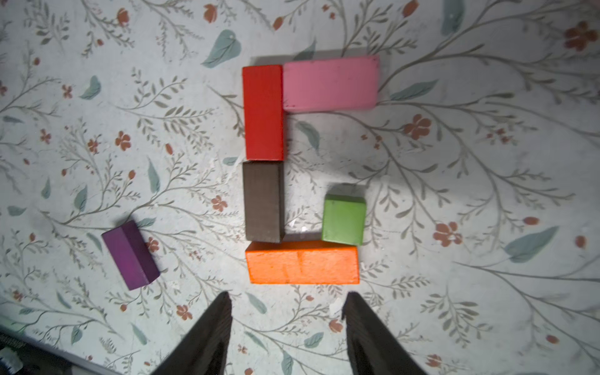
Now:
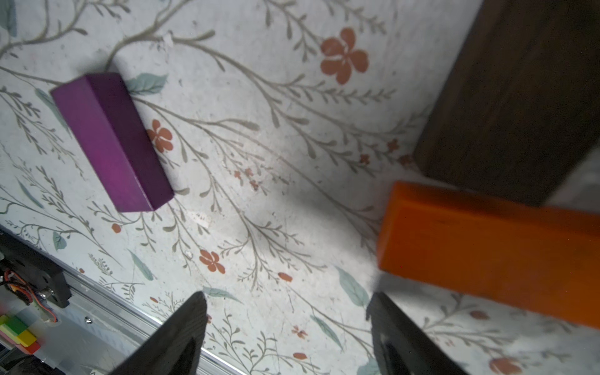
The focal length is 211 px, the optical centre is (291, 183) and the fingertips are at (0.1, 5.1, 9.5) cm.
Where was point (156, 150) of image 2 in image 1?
[150, 251]
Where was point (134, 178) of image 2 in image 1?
[139, 268]
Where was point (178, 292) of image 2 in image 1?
[164, 347]
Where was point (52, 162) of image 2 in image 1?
[86, 272]
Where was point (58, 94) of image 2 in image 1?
[105, 235]
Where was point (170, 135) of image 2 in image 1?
[157, 242]
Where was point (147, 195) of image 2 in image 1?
[146, 275]
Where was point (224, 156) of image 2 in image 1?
[183, 247]
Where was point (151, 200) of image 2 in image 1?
[148, 278]
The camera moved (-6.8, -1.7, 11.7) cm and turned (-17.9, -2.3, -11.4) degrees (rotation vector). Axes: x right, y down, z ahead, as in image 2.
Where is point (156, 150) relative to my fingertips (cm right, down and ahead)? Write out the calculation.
Same point in image 1: (150, 251)
Lens distortion: small
With the camera's turn undone = (150, 251) rotated by (17.9, 2.3, 11.4) degrees = (162, 156)
Disparity in x = 162 - 156 = 6 px, too small to triangulate
Depth ≈ 10.6 cm
Right of the camera = (x - centre x) × depth / focal length = (156 - 291) × 10.6 / 211 = -6.8 cm
Down from the camera = (y - centre y) × depth / focal length = (150 - 183) × 10.6 / 211 = -1.7 cm
Offset = (right, down, depth) - fingertips = (-6.8, -1.7, 10.6) - (0.1, 5.1, 9.5) = (-6.9, -6.8, 1.1) cm
Between the fingers? no
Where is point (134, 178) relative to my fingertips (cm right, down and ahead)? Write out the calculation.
Same point in image 1: (139, 268)
Lens distortion: small, but non-square pixels can throw off triangulation
Depth ≈ 9.8 cm
Right of the camera = (x - centre x) × depth / focal length = (134 - 291) × 9.8 / 211 = -7.3 cm
Down from the camera = (y - centre y) × depth / focal length = (178 - 183) × 9.8 / 211 = -0.2 cm
Offset = (right, down, depth) - fingertips = (-7.3, -0.2, 9.8) - (0.1, 5.1, 9.5) = (-7.4, -5.3, 0.3) cm
Between the fingers? no
